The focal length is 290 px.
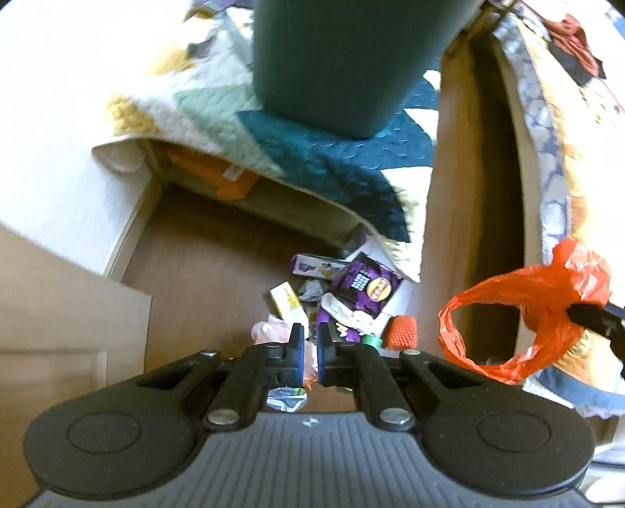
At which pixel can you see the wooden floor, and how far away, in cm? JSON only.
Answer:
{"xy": [203, 250], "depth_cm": 64.1}

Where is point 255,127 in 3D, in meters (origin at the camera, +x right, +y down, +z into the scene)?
(-0.067, -0.168, 0.341)

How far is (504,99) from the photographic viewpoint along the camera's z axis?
1076 mm

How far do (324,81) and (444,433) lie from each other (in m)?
0.325

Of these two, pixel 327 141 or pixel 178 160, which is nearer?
pixel 327 141

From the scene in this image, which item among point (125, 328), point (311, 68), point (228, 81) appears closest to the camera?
point (311, 68)

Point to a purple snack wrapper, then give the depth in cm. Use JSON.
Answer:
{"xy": [367, 285], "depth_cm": 61.9}

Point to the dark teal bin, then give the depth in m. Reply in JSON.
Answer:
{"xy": [344, 67], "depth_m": 0.253}

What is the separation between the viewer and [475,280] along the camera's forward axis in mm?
756

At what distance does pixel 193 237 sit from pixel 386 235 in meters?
0.446

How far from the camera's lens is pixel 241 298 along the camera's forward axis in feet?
2.066

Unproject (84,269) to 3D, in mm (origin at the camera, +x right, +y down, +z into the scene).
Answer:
(-309, 13, 318)

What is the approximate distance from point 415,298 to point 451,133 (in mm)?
631

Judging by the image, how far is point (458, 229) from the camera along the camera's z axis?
78.7cm

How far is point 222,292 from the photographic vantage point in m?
0.625

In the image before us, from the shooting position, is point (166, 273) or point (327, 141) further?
point (166, 273)

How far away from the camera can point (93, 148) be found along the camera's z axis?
36.0 centimetres

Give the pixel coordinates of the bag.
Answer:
(520, 309)

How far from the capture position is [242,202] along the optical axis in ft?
1.925

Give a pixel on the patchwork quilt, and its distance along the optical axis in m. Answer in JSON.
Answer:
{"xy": [313, 164], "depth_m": 0.364}

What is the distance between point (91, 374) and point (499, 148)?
4.621 feet

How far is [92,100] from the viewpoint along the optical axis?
30.3 cm
